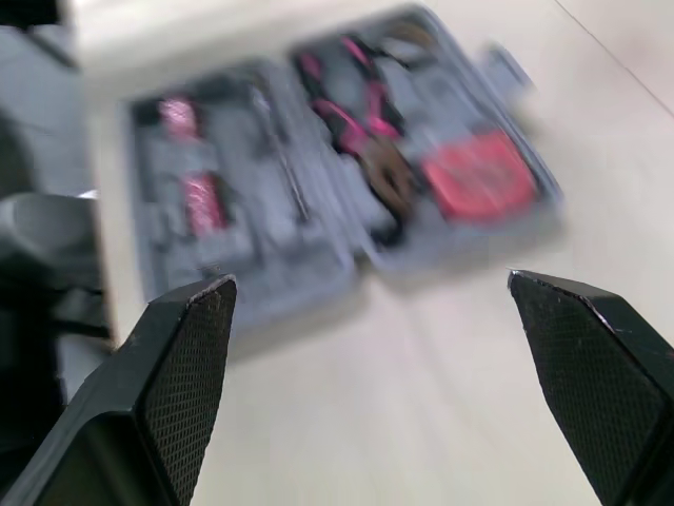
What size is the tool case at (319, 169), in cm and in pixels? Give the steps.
Actual span ~ 25.3 cm
Opposite edges: (135, 232), (507, 106)
Apparent span = sqrt((507 - 135)**2 + (232 - 106)**2) = 393 px
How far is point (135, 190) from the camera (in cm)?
27.7
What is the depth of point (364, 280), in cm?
24.0
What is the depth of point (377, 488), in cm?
19.7
